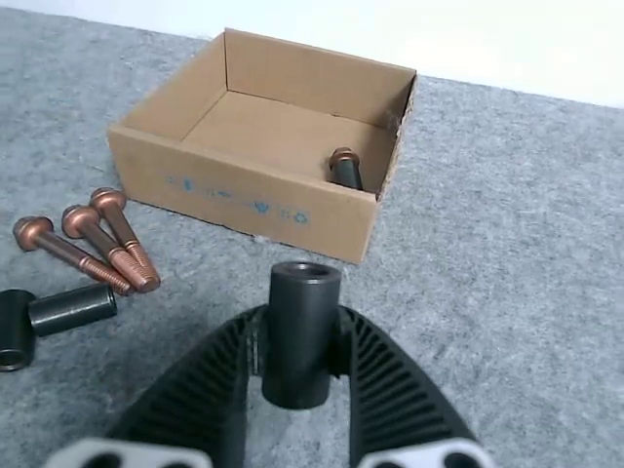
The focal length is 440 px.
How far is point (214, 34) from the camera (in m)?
0.433
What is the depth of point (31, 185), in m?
0.275
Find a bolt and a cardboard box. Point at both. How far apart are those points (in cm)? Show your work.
Bolt: pixel (33, 231), depth ≈ 23.3 cm
Cardboard box: pixel (230, 145), depth ≈ 31.8 cm
Gap in the image plane ≈ 10.7 cm
Depth gap = 31.8 - 23.3 = 8.5 cm
Distance = sqrt(gap in the image plane^2 + depth gap^2) = sqrt(10.7^2 + 8.5^2) = 13.7 cm
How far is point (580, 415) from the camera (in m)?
0.203
